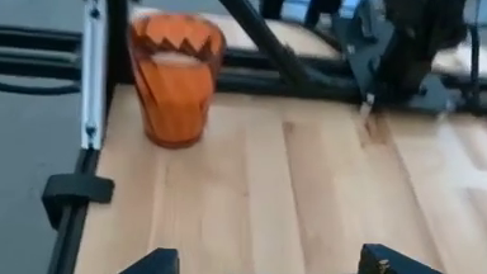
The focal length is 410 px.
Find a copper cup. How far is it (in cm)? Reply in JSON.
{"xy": [178, 43], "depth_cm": 40.7}
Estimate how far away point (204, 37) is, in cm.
40.1
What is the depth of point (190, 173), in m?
0.421
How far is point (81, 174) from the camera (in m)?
0.390
